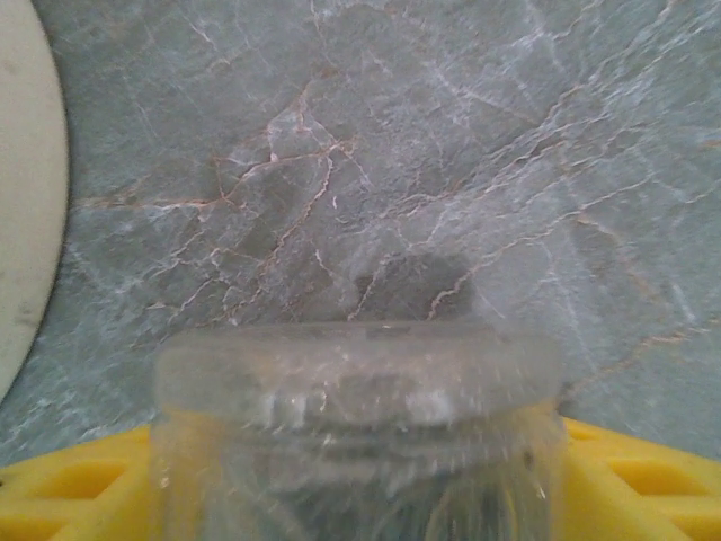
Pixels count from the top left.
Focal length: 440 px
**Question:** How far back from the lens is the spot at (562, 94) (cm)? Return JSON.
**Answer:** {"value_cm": 10.8}

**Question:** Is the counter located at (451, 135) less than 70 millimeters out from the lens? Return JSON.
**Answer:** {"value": false}

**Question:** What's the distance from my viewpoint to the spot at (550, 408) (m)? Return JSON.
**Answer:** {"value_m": 0.103}

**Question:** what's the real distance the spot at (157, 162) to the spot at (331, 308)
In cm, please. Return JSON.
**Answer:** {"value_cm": 6.2}

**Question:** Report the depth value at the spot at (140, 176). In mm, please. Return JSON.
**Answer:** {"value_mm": 118}

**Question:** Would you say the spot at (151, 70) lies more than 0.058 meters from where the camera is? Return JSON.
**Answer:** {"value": true}

